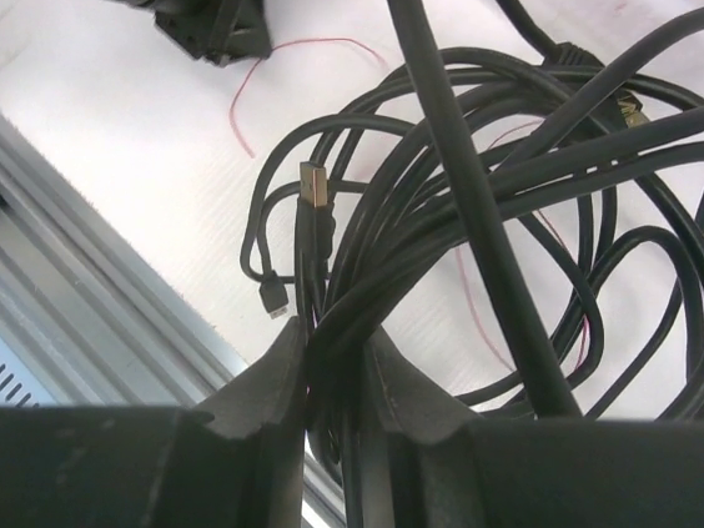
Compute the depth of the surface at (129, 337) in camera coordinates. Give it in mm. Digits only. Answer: 382
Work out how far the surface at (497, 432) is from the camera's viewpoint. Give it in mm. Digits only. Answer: 33
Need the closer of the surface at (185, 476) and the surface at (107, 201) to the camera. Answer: surface at (185, 476)
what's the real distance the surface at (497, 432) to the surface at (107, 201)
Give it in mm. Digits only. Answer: 433
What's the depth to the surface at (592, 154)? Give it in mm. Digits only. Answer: 115
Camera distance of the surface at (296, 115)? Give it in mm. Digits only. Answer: 406
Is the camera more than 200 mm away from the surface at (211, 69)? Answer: Yes.
